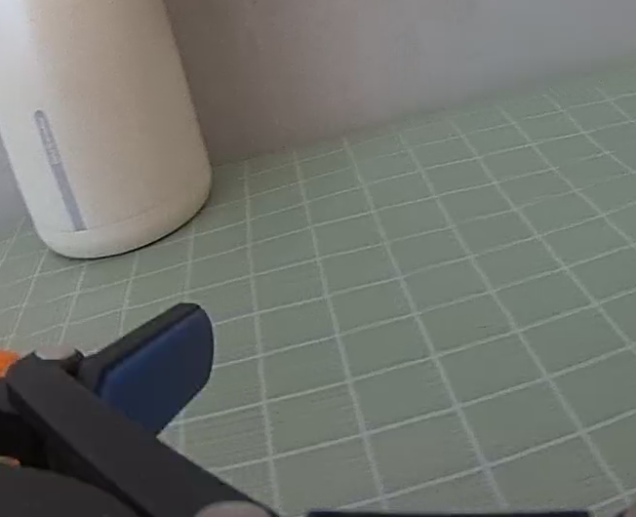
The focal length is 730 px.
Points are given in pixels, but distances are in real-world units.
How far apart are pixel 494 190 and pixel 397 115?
0.541ft

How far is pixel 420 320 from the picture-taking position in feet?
1.069

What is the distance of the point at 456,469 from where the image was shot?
0.806ft

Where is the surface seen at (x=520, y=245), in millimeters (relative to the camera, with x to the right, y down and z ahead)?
(101, -6, 356)

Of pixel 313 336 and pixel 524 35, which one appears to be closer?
pixel 313 336

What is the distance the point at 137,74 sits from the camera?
0.413 m

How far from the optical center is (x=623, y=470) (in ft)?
0.726

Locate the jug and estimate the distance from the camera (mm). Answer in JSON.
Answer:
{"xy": [87, 55], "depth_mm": 393}

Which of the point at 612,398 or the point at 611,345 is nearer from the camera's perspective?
the point at 612,398

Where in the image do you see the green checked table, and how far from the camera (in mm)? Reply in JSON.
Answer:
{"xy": [565, 220], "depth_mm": 364}

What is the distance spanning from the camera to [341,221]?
16.51 inches

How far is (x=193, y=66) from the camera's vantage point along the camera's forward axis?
52.3 centimetres

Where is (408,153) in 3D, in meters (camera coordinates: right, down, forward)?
(0.059, -0.069, 0.472)

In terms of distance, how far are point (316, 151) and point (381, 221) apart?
12.6cm

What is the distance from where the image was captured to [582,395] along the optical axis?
10.11 inches

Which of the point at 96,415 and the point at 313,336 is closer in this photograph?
the point at 96,415

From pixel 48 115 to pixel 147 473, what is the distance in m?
0.373

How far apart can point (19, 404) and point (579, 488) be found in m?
0.191

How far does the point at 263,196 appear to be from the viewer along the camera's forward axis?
0.473m
